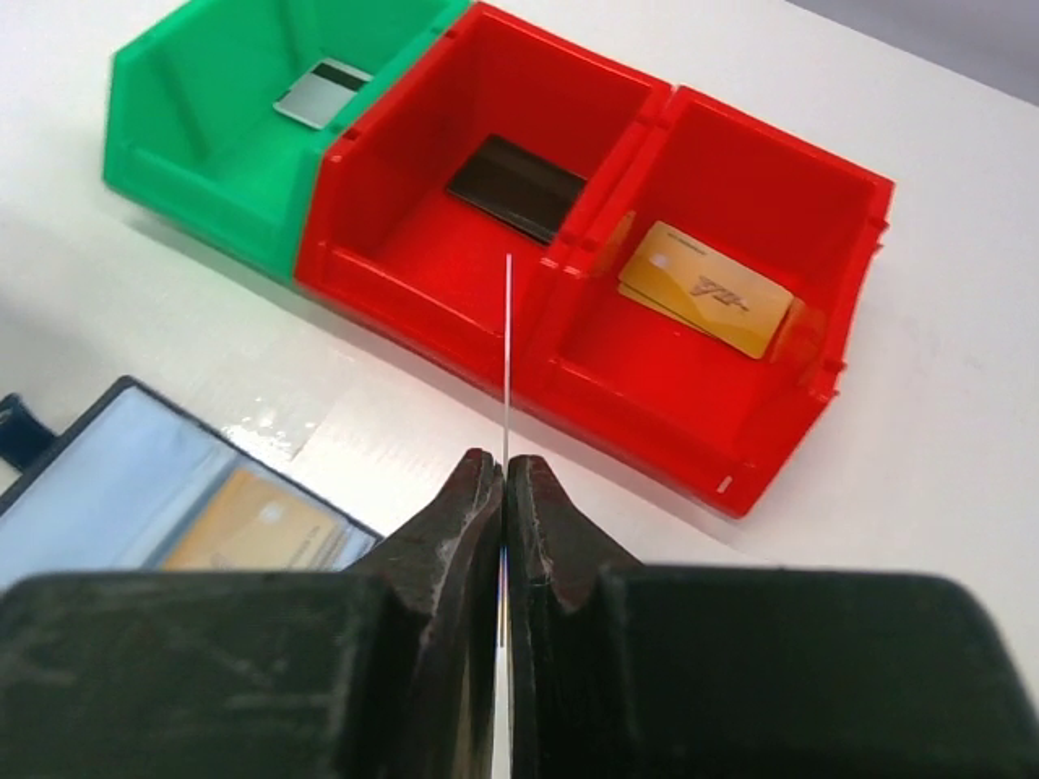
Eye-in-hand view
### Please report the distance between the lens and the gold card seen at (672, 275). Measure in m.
Looks like 0.361 m.

